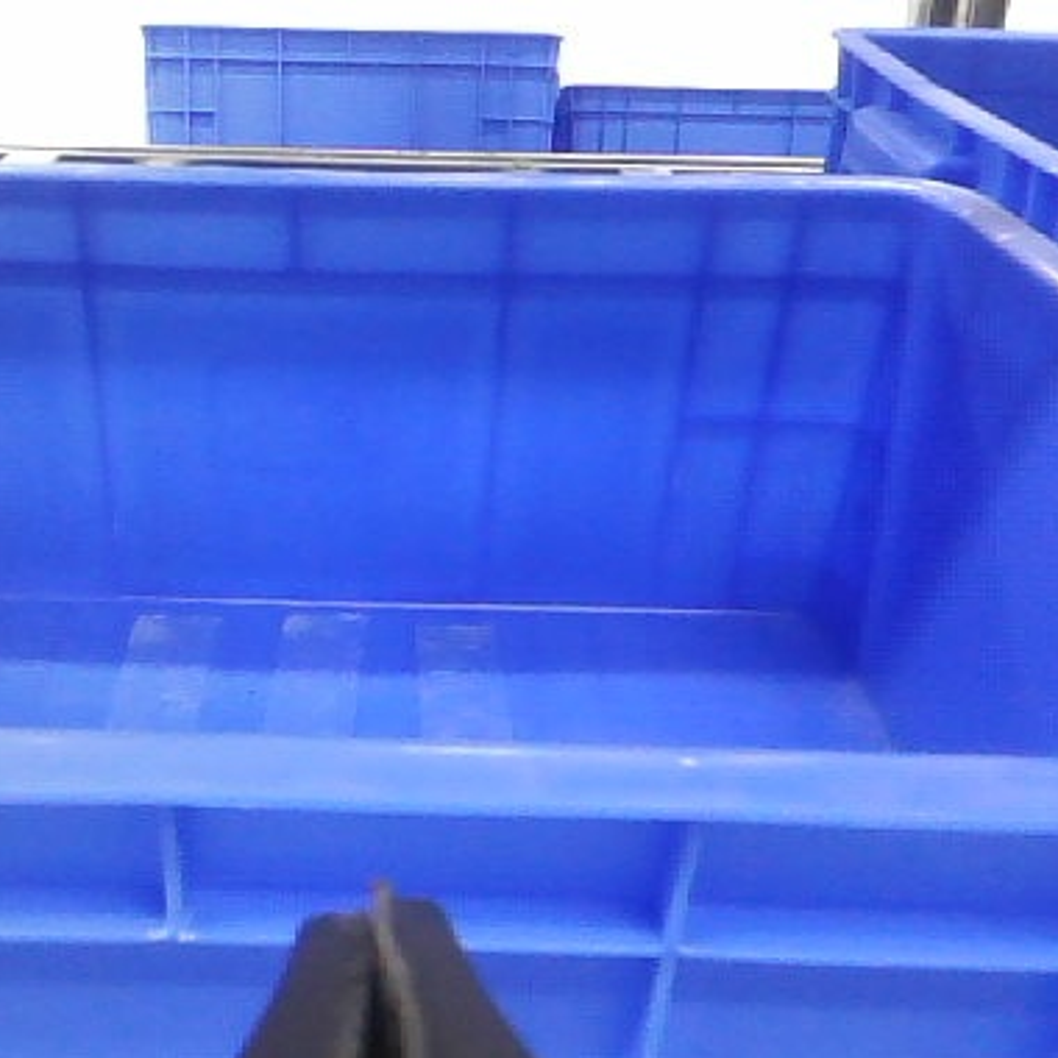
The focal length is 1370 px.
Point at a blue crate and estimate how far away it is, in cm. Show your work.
Pixel: (224, 84)
Edge pixels: (147, 84), (554, 93)
Apparent size = √((554 − 147)² + (93 − 84)²) = 407 px
Physical size ≈ 41.7 cm
Distance = focal length × physical size / apparent size = 1370 × 41.7 / 407 = 140.4 cm
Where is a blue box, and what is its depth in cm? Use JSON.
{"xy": [1039, 109], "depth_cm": 73.0}
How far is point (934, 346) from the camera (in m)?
0.429
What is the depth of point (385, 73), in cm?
140.8
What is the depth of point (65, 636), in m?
0.498
